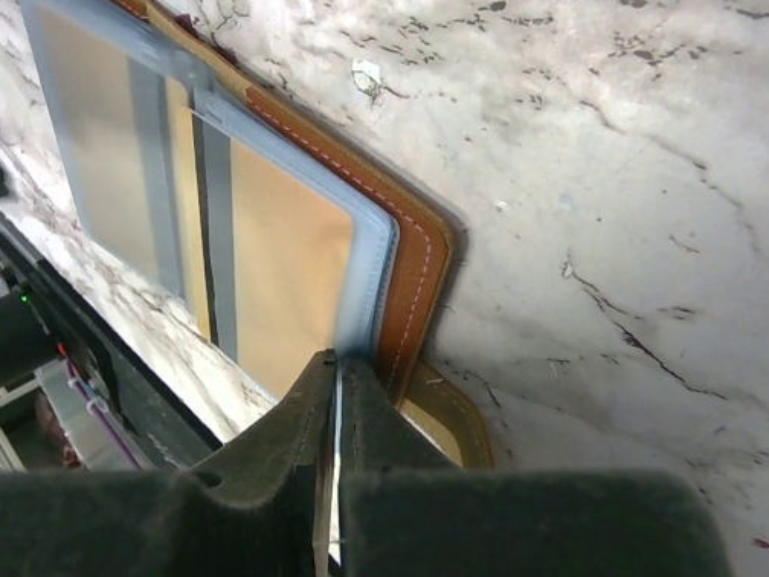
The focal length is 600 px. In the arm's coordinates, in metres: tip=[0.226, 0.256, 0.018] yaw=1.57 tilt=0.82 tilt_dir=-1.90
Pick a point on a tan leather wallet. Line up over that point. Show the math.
Tan leather wallet: at (418, 390)
Where the gripper would land: (371, 348)
Gap right in the image ≈ 0.019 m
Gap up in the image ≈ 0.002 m
Image right, in the arm's axes = (cos(yaw), sin(yaw)) = (cos(1.57), sin(1.57)) = (0.001, 1.000)
Image up, in the arm's axes = (-sin(yaw), cos(yaw)) = (-1.000, 0.001)
Move = gap right × image right + gap up × image up = 0.019 × (0.001, 1.000) + 0.002 × (-1.000, 0.001) = (-0.002, 0.019) m
Target = tip + move = (0.226, 0.256) + (-0.002, 0.019) = (0.224, 0.275) m
Length of the move = √((-0.002)² + 0.019²) = 0.019 m
Already lined up (within 0.02 m)? 0.019 < 0.02, so yes
